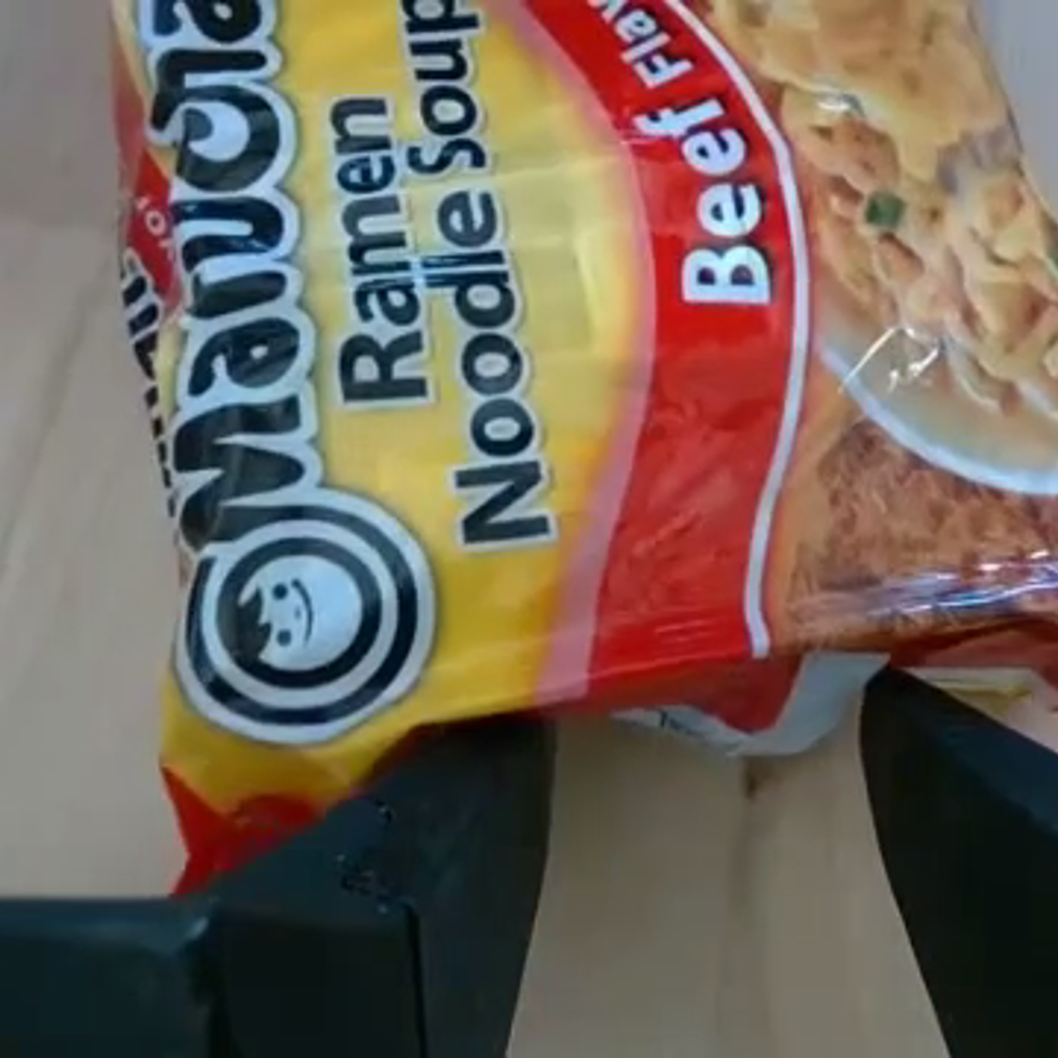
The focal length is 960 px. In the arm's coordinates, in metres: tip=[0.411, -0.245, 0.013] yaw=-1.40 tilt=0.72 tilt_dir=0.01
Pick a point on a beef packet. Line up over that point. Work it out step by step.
Beef packet: at (639, 386)
Spot straight below the gripper: (704, 704)
Error right in the image ≈ -0.012 m
Error up in the image ≈ 0.023 m
Image right, in the arm's axes = (cos(yaw), sin(yaw)) = (cos(-1.40), sin(-1.40)) = (0.170, -0.985)
Image up, in the arm's axes = (-sin(yaw), cos(yaw)) = (0.985, 0.170)
Move = error right * image right + error up * image up = -0.012 * (0.170, -0.985) + 0.023 * (0.985, 0.170) = (0.021, 0.016) m
Target = tip + move = (0.411, -0.245) + (0.021, 0.016) = (0.432, -0.229) m
Length of the move = sqrt(0.021^2 + 0.016^2) = 0.026 m
Lined up before moving (within 0.02 m)? 0.026 >= 0.02, so no
